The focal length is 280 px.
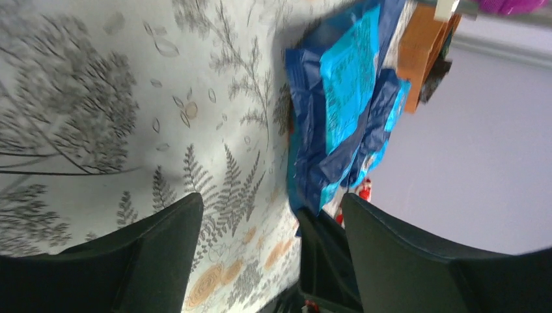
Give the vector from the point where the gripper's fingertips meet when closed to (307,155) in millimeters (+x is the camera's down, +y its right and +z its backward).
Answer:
(-22, 25, -66)

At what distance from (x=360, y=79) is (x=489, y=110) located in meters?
0.740

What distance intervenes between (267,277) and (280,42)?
31.7 centimetres

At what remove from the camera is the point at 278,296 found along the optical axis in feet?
1.629

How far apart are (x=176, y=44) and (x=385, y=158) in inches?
32.63

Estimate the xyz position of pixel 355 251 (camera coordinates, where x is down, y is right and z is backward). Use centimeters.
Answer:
(4.1, 3.5, -12.4)

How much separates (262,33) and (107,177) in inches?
4.12

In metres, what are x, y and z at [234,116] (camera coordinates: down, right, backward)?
(-0.025, -0.025, -0.163)

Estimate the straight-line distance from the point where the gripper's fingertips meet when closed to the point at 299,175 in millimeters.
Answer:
79

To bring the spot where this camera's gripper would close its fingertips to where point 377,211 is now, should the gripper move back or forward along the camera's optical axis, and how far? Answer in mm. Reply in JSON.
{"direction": "back", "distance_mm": 39}

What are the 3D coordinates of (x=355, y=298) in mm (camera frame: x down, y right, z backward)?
(101, 57, -202)

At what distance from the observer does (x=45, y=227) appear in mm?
97

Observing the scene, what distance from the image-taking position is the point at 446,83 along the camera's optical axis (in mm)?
807

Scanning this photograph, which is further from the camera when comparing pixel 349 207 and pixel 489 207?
pixel 489 207

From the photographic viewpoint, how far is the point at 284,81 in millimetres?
195

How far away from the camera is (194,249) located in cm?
13.2

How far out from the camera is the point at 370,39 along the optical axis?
23.5cm

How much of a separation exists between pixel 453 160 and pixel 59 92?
2.943ft

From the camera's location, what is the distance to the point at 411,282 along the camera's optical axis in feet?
0.244

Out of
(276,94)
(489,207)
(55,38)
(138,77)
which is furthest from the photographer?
(489,207)

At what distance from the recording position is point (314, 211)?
9.88 inches

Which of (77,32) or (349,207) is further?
(349,207)

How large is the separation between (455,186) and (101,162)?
878 mm

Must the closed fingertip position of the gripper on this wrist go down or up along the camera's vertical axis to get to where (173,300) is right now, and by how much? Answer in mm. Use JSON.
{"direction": "down", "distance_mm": 35}

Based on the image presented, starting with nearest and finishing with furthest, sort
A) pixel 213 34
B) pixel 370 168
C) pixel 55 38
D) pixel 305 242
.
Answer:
pixel 55 38 < pixel 213 34 < pixel 305 242 < pixel 370 168

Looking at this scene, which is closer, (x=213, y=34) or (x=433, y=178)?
(x=213, y=34)

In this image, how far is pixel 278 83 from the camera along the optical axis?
0.616 ft
